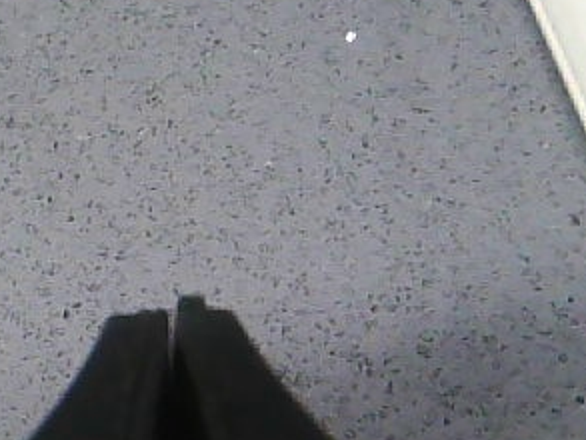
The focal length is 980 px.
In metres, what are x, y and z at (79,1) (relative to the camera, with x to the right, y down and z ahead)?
(-0.093, -0.095, 0.416)

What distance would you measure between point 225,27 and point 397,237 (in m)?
0.116

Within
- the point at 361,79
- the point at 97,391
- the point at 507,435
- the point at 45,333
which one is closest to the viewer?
the point at 97,391

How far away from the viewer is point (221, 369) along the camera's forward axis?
103mm

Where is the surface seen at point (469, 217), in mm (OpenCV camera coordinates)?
(61, -1, 356)

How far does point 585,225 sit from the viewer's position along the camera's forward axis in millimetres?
349

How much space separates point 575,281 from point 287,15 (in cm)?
15.1

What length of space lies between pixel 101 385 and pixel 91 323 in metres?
0.267

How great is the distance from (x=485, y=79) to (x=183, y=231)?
0.126m

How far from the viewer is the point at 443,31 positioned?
386 millimetres

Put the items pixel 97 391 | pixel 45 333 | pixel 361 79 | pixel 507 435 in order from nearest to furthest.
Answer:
pixel 97 391 < pixel 507 435 < pixel 45 333 < pixel 361 79

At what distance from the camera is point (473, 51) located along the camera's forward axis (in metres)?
0.380

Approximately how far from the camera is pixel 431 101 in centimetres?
37.5

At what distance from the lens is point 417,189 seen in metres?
0.362

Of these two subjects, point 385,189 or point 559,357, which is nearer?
point 559,357

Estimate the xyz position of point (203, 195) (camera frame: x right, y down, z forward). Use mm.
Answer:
(-34, -9, 372)

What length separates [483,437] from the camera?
0.328 m

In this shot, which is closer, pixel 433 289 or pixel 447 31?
pixel 433 289

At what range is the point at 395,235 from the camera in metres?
0.357

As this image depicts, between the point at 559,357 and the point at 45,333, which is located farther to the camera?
the point at 45,333

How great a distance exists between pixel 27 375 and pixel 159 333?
25.8 cm

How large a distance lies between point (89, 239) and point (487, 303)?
0.146 metres

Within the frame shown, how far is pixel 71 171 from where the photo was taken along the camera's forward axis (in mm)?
384
